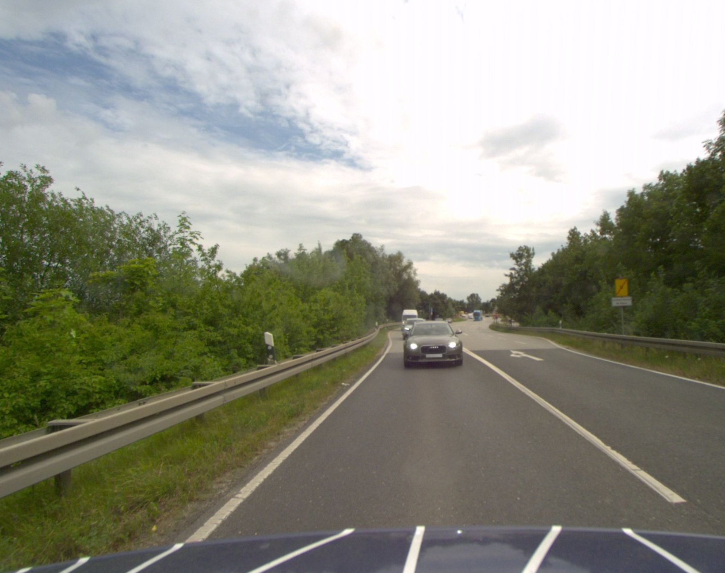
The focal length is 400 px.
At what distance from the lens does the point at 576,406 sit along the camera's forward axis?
6.52 meters

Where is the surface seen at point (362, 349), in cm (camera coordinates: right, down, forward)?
(12, 297, 1875)

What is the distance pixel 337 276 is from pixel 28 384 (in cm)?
2974

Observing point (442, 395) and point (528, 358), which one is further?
point (528, 358)

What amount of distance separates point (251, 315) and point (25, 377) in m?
5.52

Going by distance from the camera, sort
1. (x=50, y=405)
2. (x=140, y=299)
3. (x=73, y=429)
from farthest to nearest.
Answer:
(x=140, y=299)
(x=73, y=429)
(x=50, y=405)

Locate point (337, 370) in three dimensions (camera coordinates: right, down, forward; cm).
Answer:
(-64, 250, 1196)

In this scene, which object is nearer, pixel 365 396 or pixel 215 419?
pixel 215 419

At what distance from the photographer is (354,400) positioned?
8178mm

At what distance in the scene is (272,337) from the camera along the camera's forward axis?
11223 mm

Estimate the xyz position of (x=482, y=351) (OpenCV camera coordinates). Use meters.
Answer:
(5.74, 3.07, 18.21)

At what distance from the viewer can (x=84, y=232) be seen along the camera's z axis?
11080 millimetres

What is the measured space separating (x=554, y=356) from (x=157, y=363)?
13411 mm

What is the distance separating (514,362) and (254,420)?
1000cm

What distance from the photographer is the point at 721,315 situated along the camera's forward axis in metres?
11.2

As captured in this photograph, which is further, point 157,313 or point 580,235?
point 580,235

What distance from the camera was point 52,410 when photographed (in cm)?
606

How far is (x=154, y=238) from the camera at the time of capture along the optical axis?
14.1 metres

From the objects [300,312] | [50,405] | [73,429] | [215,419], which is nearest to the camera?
[215,419]

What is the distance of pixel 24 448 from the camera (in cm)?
525

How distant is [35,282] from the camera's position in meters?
11.3

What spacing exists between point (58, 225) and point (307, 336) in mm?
8021

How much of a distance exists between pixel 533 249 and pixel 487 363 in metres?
41.4
